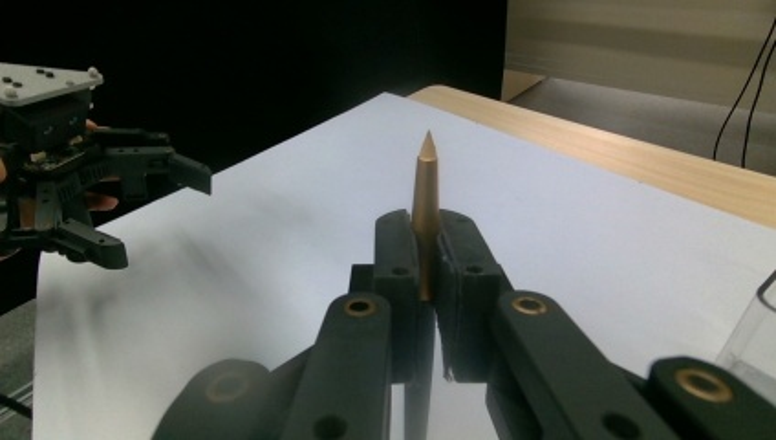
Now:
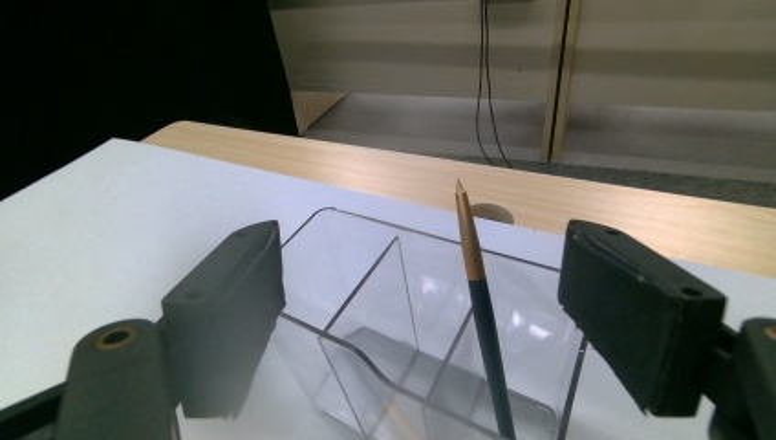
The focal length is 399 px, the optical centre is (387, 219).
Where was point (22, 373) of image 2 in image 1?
hidden
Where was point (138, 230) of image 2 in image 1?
hidden
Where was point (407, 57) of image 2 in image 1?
[644, 47]
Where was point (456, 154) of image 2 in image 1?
hidden
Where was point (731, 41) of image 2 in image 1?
out of view
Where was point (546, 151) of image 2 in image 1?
out of view
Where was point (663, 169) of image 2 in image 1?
out of view
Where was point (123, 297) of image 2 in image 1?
hidden
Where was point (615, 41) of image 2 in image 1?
out of view
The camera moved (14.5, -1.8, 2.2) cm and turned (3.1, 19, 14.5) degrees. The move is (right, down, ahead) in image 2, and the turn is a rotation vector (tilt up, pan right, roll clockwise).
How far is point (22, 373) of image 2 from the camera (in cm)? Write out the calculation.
Match in image 1: hidden, so can't triangulate
Depth ≈ 27.5 cm
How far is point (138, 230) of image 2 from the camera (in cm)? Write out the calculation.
Match in image 1: hidden, so can't triangulate
Depth ≈ 38.7 cm
